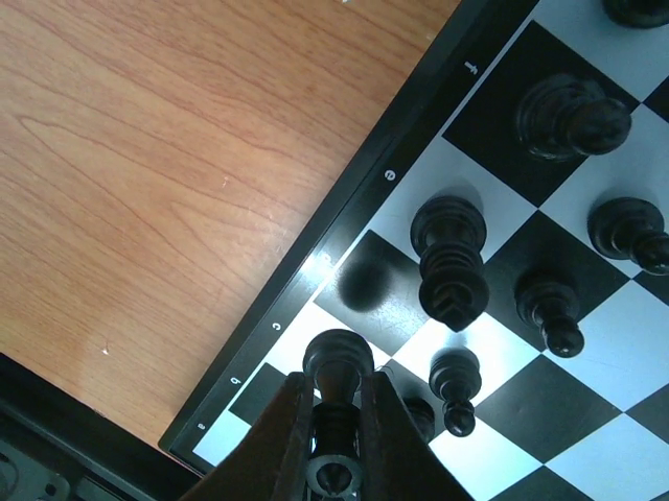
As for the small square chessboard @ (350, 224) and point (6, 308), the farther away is point (6, 308).
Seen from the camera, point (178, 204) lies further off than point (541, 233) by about 4.0 centimetres.
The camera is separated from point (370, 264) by 12.1 centimetres.
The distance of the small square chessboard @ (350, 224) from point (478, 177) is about 3.7 centimetres.
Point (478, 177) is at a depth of 10.6 centimetres.
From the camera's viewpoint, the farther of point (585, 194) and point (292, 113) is point (292, 113).
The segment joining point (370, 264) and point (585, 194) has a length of 5.9 centimetres.
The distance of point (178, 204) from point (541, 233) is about 11.8 centimetres.
